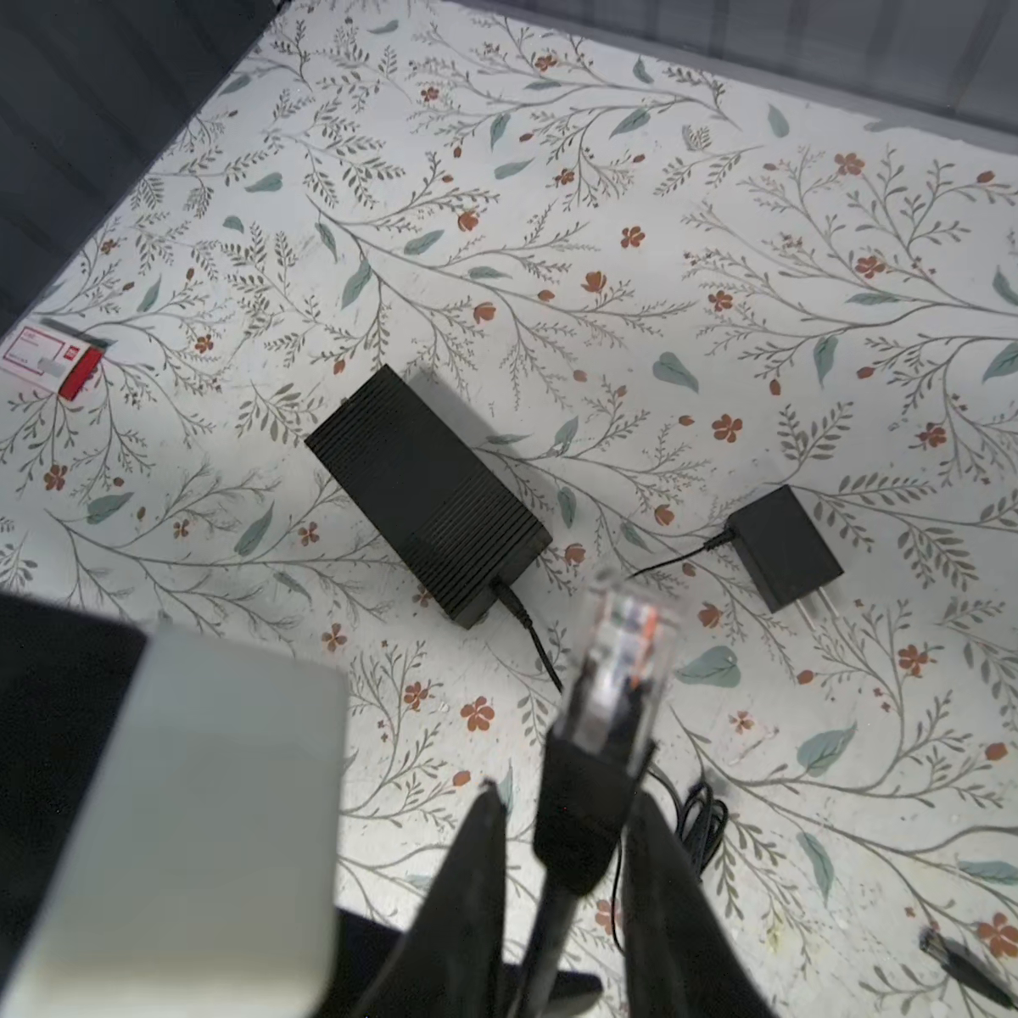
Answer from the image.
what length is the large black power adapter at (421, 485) 14 cm
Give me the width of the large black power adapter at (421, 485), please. 6 cm
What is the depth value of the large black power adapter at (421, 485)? 31 cm
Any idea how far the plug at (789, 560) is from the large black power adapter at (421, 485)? 19 cm
